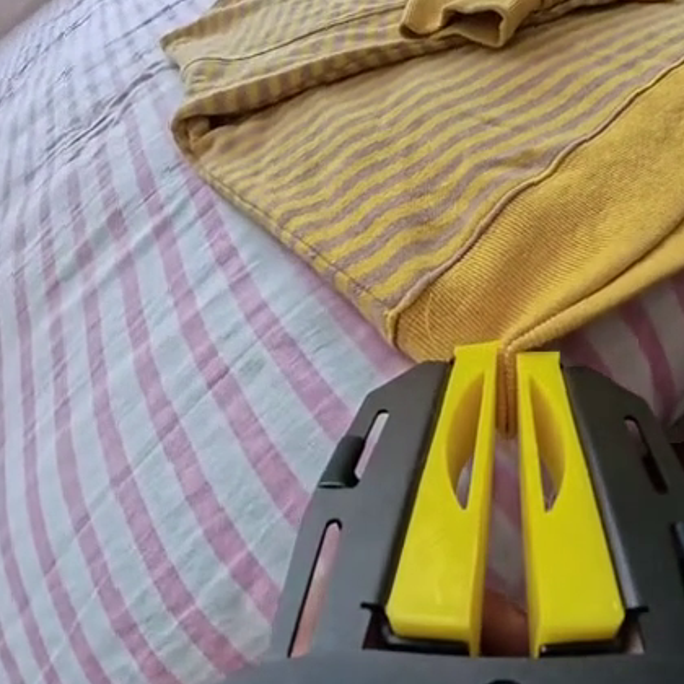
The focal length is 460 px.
How far away does the spot at pixel 502,248 sit from the point where this was shot? 242 mm.
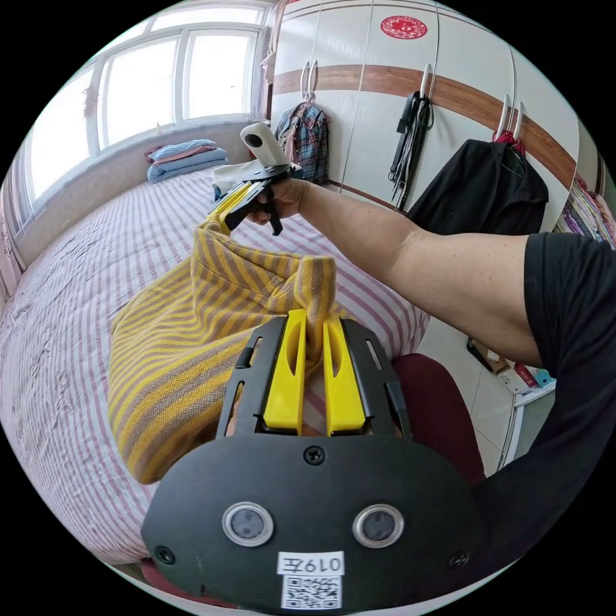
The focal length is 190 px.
How far away does the spot at pixel 396,200 sit from the point where this was shot? 1290 mm.
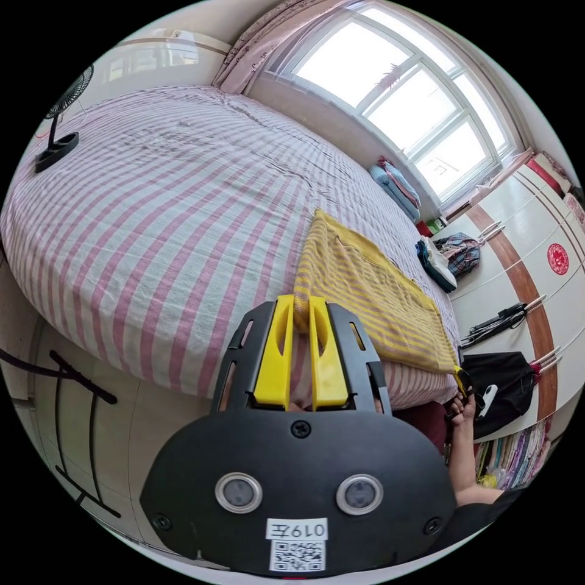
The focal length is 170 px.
How far away does the spot at pixel 167,387 sit from the point where this was shot? 191 mm.
